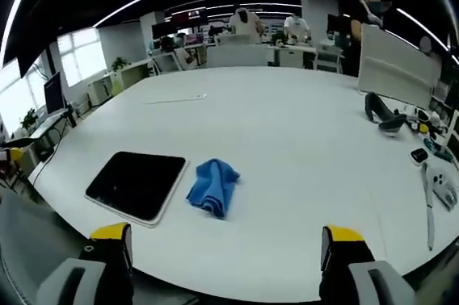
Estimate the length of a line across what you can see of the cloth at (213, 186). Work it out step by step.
Actual span: about 6.6 cm
Edge pixels: (196, 181), (232, 193)
Apparent span = sqrt((232 - 196)^2 + (193 - 181)^2) = 38 px
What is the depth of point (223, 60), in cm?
113.4
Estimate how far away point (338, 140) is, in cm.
34.6
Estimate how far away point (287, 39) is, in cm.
265.7
